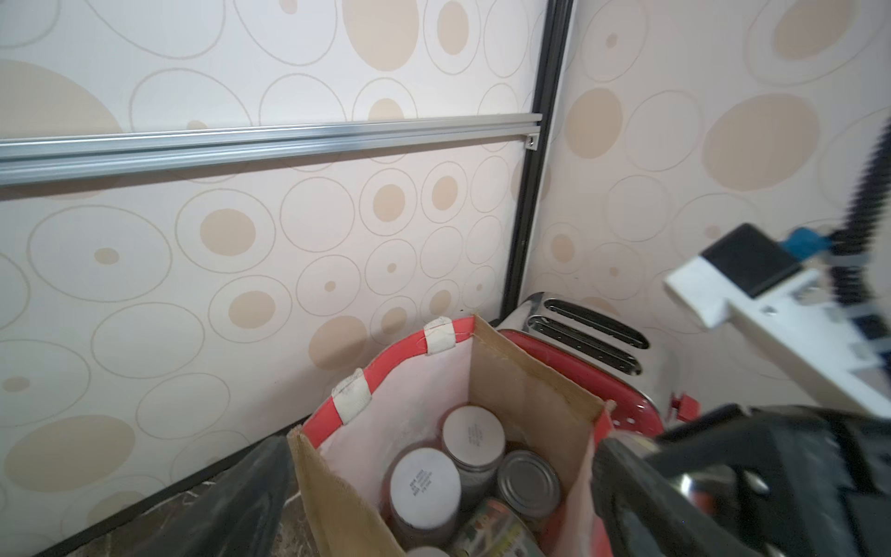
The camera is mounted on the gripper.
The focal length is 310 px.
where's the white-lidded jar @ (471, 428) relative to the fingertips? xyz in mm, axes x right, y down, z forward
[41, 142, 331]
